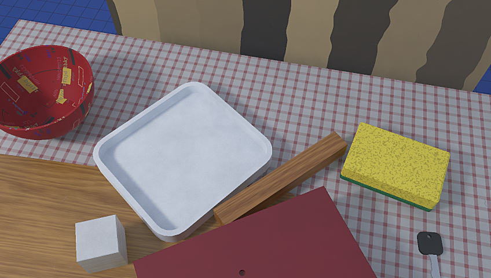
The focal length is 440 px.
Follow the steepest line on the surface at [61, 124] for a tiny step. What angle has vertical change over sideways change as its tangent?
82 degrees
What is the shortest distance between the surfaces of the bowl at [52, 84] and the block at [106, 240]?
101 mm
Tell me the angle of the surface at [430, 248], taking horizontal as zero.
0 degrees
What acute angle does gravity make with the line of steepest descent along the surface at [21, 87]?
32 degrees
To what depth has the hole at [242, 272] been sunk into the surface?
3 mm
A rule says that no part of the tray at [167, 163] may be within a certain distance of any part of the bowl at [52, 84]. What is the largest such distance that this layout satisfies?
28 mm
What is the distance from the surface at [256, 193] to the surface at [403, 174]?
149 mm
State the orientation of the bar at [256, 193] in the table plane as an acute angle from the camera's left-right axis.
36 degrees
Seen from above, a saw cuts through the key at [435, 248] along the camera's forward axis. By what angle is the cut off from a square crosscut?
86 degrees
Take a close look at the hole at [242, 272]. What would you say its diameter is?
5 mm
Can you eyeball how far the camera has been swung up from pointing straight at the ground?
33 degrees
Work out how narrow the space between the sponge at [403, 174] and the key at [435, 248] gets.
22 mm
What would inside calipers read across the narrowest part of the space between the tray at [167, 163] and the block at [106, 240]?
18 mm
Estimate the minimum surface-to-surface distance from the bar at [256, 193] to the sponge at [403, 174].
4 mm
